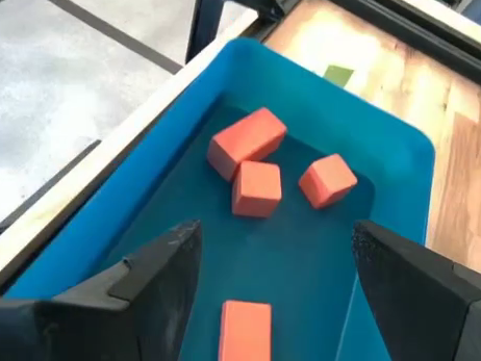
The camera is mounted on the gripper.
Input: What forward distance along the tool axis separates the fingertips from the small red-orange cube at column 256, row 188 in inches?
Output: 4.9
Input: which way to nudge the arm for the orange block at column 245, row 143, left or right
Output: left
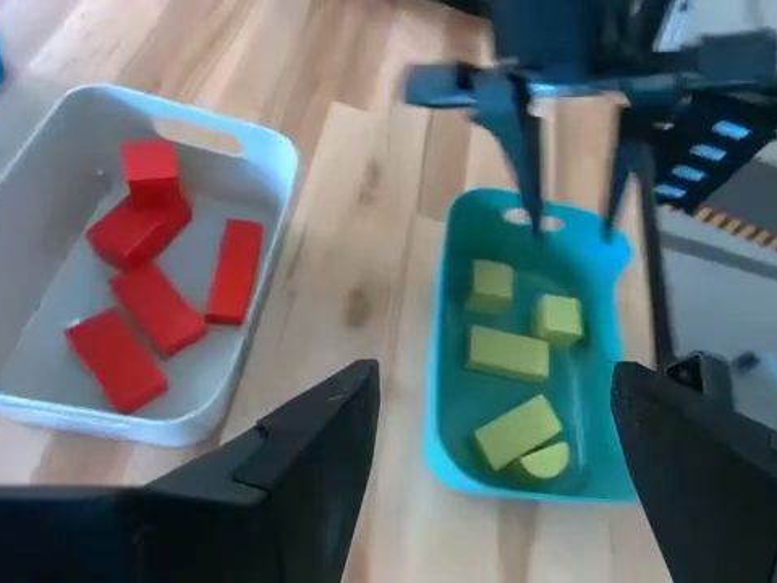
Input: What forward distance along the tool axis separates the fingertips from the red bar block at column 148, row 156 in inches?
Output: 9.1
Input: which way to nudge the arm for the red bar block at column 148, row 156, left or right
Output: left
